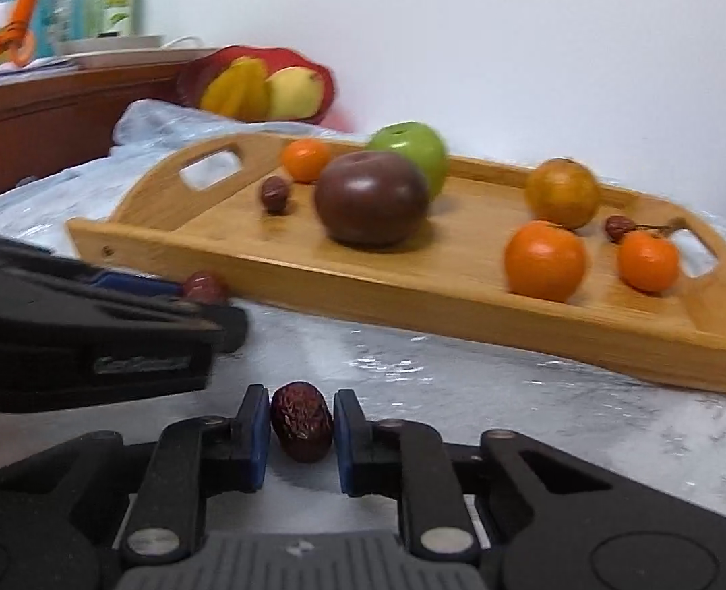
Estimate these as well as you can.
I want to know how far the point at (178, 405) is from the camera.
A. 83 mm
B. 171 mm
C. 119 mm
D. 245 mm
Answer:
B
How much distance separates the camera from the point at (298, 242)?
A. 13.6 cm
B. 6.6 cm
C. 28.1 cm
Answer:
C
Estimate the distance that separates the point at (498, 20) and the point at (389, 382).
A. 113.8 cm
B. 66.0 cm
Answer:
B
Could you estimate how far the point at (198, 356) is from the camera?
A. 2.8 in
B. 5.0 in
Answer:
B
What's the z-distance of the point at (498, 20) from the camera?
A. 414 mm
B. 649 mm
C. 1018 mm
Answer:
B
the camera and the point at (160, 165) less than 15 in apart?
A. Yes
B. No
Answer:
A
